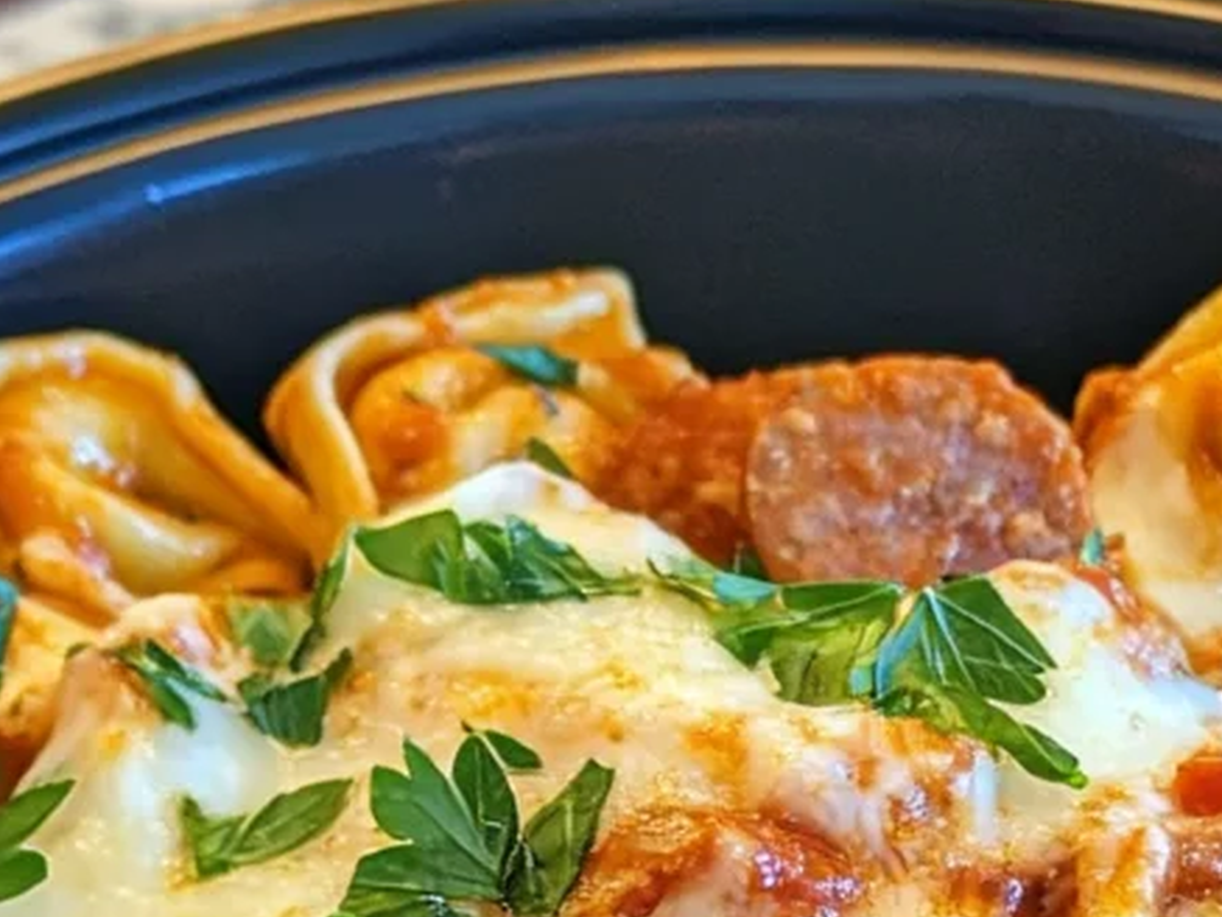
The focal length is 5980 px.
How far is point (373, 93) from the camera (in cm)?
45.1
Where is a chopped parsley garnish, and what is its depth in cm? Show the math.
Pixel: (485, 563)
Opposite edges: (350, 535), (641, 582)
Apparent size = √((641 - 350)² + (582 - 535)²) = 295 px
True size ≈ 2.0 cm
Depth = focal length · true size / apparent size = 5980 · 2.0 / 295 = 40.5 cm
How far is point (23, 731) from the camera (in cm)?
40.6
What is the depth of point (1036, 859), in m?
0.380
